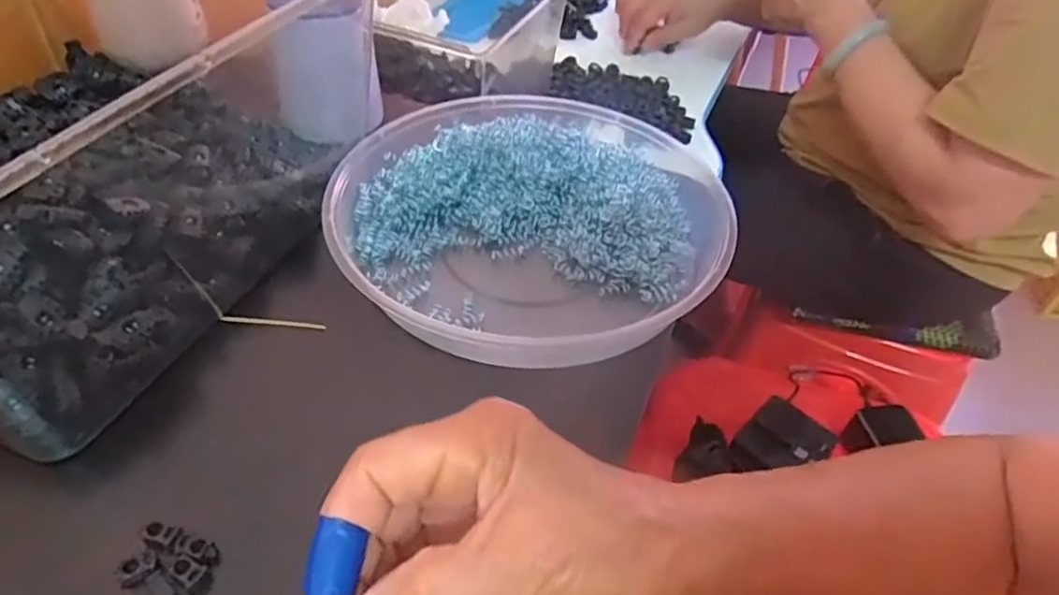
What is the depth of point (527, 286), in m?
0.397
